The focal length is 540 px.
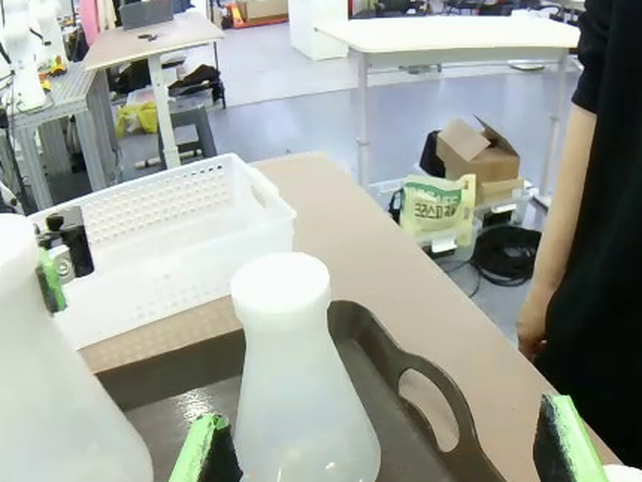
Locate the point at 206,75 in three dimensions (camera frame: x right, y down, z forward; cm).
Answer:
(-86.8, -124.9, 390.1)

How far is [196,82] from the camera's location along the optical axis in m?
3.852

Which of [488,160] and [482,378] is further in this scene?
[488,160]

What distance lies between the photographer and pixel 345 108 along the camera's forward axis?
153.39 inches

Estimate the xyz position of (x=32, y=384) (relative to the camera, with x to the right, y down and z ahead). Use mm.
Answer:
(-127, 58, 206)

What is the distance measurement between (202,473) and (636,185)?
38.1 cm

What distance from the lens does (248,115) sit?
3.892 meters

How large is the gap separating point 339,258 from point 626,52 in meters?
0.368

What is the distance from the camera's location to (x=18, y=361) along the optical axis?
0.657 ft

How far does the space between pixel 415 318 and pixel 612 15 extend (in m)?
0.325

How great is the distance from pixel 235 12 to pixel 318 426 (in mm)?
6737

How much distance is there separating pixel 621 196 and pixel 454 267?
65.48 inches

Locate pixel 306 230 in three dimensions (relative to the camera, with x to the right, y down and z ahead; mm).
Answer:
(-18, -13, 666)

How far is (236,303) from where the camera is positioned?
26.4cm

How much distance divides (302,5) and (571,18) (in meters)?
2.997

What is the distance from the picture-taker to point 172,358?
17.76 inches

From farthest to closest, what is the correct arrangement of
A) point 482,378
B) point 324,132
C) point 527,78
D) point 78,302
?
point 527,78 → point 324,132 → point 78,302 → point 482,378

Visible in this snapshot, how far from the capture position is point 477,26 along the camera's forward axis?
2149 millimetres

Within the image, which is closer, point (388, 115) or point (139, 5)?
point (139, 5)

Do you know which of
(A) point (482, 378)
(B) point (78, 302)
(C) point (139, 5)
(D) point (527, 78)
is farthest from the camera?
(D) point (527, 78)

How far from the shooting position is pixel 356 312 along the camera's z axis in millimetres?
488

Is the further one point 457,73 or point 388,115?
point 457,73

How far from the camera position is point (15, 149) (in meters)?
2.198
